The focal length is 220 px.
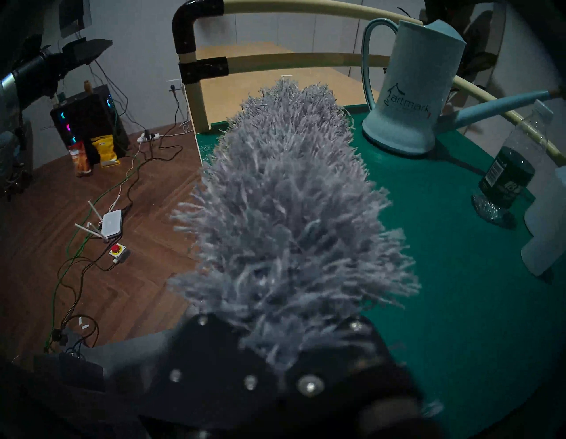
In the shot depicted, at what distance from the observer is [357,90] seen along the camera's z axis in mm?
660

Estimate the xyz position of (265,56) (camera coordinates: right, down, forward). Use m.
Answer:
(-0.025, -0.289, 0.352)

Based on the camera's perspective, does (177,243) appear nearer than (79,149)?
Yes

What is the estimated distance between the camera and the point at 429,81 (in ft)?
0.90

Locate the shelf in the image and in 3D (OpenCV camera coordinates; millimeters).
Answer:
[459, 275], at (204, 65, 216)

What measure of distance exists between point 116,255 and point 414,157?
4.348 ft

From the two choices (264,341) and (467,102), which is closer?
(264,341)

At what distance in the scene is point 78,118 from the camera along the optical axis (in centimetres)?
136.2

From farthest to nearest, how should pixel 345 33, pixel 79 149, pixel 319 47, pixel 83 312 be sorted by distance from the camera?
1. pixel 319 47
2. pixel 345 33
3. pixel 79 149
4. pixel 83 312

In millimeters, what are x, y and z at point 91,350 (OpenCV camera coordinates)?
(-746, 520, 678)

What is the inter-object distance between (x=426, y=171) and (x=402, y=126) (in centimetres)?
8.6

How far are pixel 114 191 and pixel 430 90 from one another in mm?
1853

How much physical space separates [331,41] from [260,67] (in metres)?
2.13

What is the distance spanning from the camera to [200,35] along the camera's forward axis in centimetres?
163.3

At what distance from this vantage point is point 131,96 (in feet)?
5.79

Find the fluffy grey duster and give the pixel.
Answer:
[287, 214]

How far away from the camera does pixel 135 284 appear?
0.99 metres

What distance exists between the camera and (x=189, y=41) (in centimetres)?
28.5

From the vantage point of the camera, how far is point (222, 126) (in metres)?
0.42
